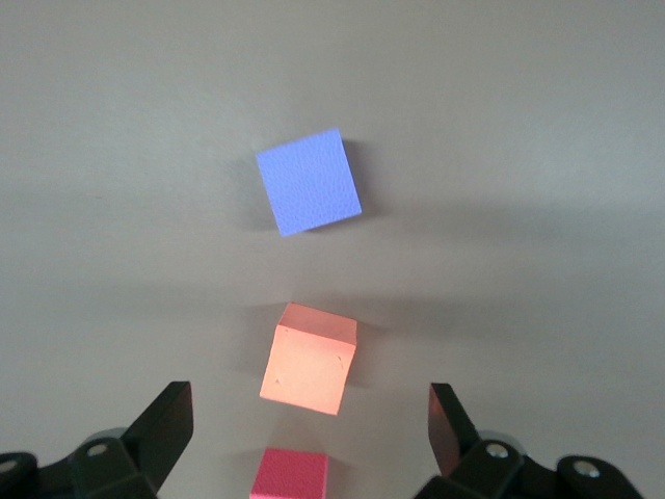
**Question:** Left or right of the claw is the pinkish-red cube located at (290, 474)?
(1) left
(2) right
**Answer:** 1

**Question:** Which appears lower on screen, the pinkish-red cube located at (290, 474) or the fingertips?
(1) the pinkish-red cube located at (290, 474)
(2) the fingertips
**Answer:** 1

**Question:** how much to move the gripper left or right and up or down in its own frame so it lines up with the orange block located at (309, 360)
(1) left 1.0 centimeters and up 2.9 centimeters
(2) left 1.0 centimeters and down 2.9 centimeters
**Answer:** 2

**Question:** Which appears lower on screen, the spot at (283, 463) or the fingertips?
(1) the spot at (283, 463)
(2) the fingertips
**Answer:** 1

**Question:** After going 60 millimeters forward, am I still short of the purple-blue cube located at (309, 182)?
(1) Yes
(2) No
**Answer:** 1

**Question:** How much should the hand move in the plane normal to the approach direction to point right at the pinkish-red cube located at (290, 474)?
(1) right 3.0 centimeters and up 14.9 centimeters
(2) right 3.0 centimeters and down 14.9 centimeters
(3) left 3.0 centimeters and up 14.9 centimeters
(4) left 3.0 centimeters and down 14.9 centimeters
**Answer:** 4

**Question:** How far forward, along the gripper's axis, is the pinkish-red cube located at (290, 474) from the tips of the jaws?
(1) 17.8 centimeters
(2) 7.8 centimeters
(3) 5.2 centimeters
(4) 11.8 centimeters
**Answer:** 1

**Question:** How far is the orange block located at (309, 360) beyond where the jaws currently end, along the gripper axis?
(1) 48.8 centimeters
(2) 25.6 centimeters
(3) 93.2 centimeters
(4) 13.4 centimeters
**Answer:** 4

